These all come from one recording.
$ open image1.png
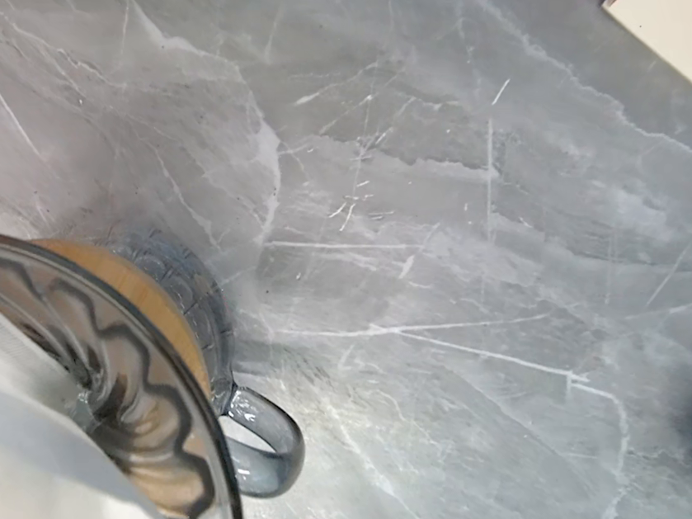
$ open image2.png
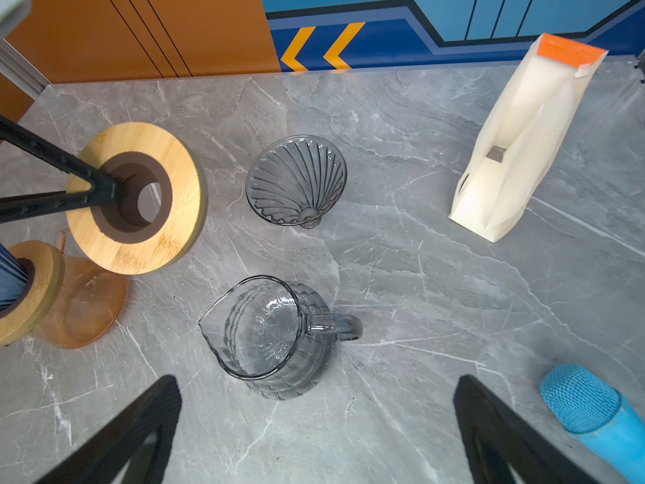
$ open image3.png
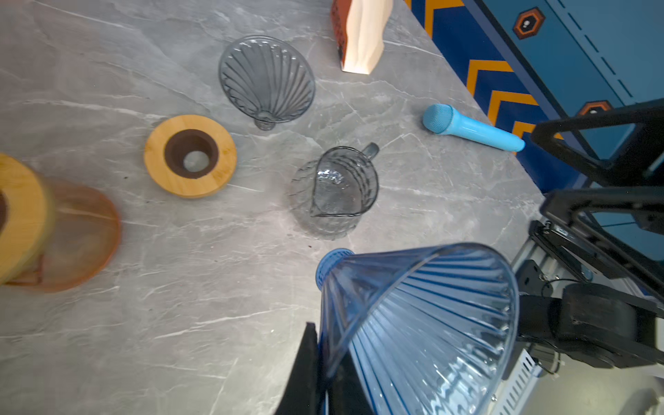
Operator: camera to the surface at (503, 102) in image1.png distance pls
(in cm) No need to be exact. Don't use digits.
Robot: twenty-eight centimetres
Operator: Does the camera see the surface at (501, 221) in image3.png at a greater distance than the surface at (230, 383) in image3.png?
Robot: yes
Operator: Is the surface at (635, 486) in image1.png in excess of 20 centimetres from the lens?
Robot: yes
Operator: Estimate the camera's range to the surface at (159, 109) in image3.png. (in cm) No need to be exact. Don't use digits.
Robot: thirty-one centimetres
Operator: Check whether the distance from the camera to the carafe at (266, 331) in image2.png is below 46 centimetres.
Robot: yes
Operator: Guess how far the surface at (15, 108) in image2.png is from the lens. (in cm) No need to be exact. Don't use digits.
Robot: sixty-one centimetres
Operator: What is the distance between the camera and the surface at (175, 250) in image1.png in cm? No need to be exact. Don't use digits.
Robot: twenty-five centimetres
